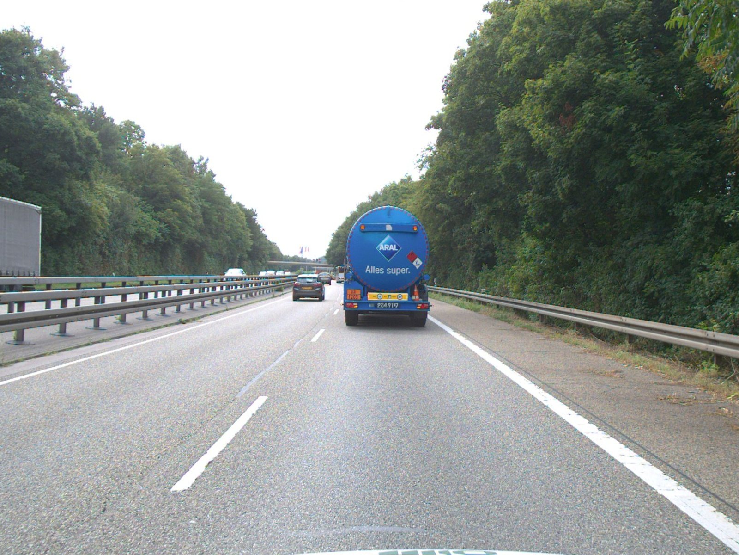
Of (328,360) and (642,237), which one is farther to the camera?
(642,237)

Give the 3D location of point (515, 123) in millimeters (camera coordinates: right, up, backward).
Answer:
(4960, 4985, -25211)

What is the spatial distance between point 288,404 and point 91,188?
2324 inches

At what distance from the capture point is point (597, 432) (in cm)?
746

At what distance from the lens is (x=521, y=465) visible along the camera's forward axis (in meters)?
6.05

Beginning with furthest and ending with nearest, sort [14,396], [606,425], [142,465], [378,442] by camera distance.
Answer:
1. [14,396]
2. [606,425]
3. [378,442]
4. [142,465]

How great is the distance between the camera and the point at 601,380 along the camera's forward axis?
36.1 ft

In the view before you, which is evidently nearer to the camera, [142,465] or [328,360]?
[142,465]

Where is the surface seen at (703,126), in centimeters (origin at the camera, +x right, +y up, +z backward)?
(842, 364, -1849)

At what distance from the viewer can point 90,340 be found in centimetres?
1632

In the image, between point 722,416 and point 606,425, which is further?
point 722,416

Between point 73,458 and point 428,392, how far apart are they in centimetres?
488

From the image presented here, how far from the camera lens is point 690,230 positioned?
19.0m

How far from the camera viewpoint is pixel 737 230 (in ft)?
59.6

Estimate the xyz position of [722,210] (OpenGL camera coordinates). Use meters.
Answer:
(8.57, 1.55, -17.80)

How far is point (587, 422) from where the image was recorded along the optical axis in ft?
26.1

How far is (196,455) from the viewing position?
6408mm

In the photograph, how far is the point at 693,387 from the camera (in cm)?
1054

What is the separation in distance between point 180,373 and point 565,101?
46.8ft

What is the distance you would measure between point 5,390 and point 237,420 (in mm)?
3841

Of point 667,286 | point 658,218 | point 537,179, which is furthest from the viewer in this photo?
point 537,179

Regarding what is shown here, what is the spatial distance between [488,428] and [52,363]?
828cm

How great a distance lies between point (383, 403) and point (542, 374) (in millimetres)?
3714
